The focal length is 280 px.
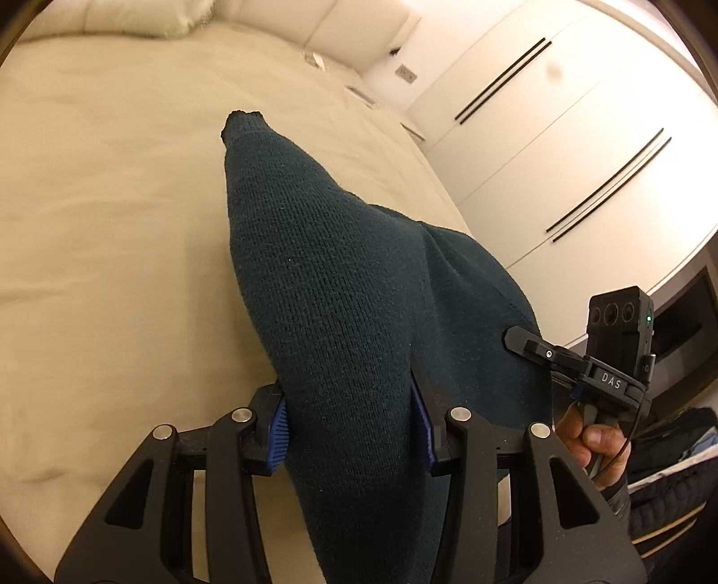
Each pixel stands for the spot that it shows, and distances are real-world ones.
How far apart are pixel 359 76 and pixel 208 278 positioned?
5.758ft

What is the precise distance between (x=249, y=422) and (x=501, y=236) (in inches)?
69.30

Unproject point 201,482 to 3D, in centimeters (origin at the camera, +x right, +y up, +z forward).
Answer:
(-12.4, -15.8, 16.1)

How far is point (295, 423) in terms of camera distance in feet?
0.308

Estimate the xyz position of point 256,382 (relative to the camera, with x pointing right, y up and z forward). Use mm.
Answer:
(-94, -89, 249)

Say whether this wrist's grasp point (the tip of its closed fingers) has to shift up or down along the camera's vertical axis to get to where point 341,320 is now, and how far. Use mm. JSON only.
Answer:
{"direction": "up", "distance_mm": 25}

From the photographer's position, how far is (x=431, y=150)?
1.859m

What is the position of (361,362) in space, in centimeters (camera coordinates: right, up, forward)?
(0.4, -2.5, 9.4)

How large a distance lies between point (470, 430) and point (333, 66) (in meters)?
1.733

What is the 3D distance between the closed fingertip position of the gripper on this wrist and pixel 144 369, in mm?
196

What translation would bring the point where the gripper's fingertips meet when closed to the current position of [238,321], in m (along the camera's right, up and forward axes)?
(-0.118, 0.002, 0.142)

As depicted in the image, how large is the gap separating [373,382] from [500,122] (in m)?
2.023

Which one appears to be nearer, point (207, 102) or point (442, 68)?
point (207, 102)

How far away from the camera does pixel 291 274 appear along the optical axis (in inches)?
3.86

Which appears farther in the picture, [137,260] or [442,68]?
[442,68]

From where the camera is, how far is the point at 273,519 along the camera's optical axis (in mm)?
181

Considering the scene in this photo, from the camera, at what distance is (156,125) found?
320 millimetres

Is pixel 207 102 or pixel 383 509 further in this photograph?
pixel 207 102

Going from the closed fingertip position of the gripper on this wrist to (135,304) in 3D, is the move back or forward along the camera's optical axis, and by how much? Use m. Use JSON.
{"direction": "forward", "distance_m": 0.076}

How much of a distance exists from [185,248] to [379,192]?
1.553ft

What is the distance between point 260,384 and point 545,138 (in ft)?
6.179

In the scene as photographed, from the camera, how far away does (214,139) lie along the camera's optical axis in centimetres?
38.8

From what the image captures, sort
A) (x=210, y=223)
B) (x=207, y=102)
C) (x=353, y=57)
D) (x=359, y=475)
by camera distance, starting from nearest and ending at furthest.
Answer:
(x=359, y=475) → (x=210, y=223) → (x=207, y=102) → (x=353, y=57)

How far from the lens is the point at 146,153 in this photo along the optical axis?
0.287m

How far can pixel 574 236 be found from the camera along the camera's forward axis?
43.85 inches

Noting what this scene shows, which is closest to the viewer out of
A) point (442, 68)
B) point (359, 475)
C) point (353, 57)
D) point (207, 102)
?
point (359, 475)

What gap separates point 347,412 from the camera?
0.090 m
